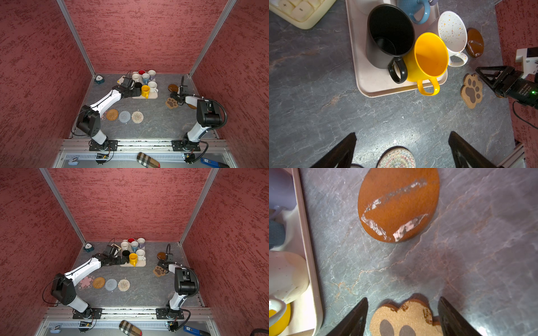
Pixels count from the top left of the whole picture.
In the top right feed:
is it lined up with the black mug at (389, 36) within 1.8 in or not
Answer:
No.
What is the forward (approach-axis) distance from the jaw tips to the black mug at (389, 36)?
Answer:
195 mm in the pointing direction.
